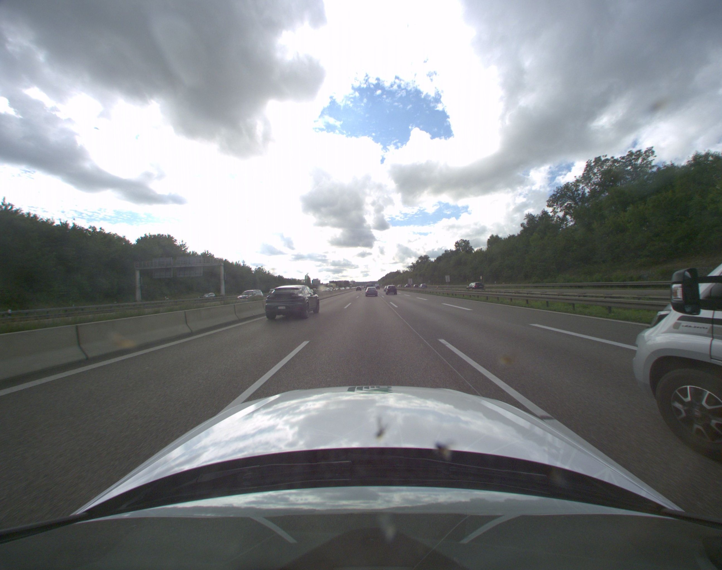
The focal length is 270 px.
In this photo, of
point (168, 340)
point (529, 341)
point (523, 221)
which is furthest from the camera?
point (523, 221)

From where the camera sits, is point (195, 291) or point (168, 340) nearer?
point (168, 340)

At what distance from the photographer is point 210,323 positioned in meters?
10.8

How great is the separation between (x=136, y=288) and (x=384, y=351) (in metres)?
65.4

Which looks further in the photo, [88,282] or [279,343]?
[88,282]

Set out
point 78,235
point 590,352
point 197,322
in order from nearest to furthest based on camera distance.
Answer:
point 590,352
point 197,322
point 78,235

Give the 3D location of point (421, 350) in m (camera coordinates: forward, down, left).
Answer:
(6.15, 1.50, -1.26)

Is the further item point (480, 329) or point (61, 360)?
point (480, 329)

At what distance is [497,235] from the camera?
7755cm

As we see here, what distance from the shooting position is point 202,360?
576cm

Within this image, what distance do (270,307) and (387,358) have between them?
6.75m

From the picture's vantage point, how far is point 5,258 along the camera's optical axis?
125 feet

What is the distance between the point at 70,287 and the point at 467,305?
6292 cm

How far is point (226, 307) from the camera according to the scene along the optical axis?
40.5 ft

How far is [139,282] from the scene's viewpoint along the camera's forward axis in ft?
176

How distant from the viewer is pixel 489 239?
7732 cm

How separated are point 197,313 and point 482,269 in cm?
6484

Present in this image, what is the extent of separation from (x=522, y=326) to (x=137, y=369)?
33.9 ft

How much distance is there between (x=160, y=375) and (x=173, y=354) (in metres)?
1.83

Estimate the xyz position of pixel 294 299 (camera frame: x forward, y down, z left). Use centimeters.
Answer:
(1141, 66, 301)

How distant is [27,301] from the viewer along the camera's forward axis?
38.0m

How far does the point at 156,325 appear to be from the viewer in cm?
829

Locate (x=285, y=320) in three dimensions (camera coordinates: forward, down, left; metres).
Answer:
(12.68, 1.72, 3.79)
